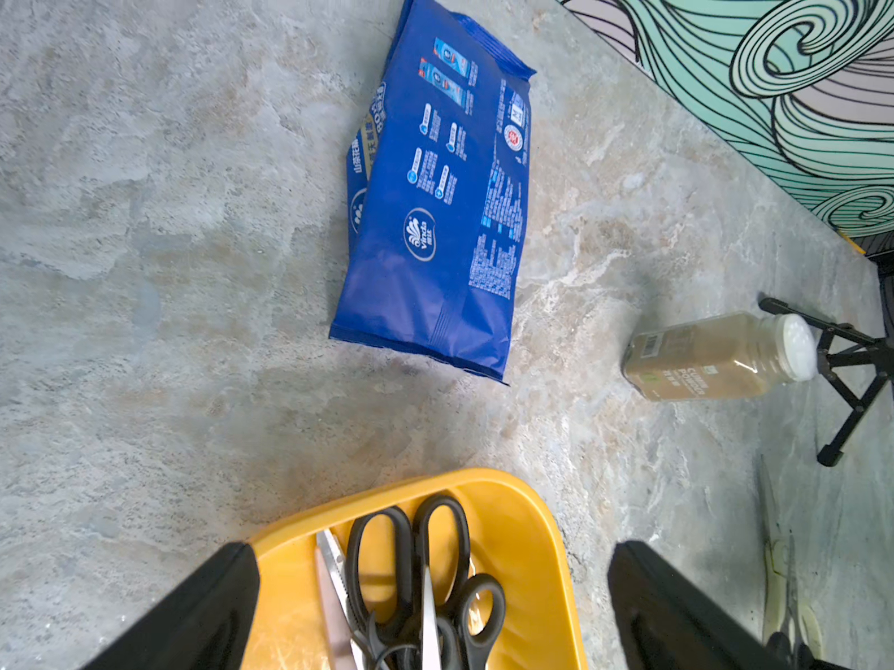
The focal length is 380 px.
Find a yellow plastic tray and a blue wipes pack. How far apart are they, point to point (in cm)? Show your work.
Yellow plastic tray: pixel (517, 549), depth: about 19.8 cm
Blue wipes pack: pixel (438, 147), depth: about 21.8 cm
Offset across the image: about 21.0 cm
Depth offset = 21.8 - 19.8 = 2.0 cm
Distance = sqrt(offset across the image^2 + depth offset^2) = sqrt(21.0^2 + 2.0^2) = 21.1 cm
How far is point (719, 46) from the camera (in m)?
0.399
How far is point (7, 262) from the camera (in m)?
0.159
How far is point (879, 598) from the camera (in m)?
0.454
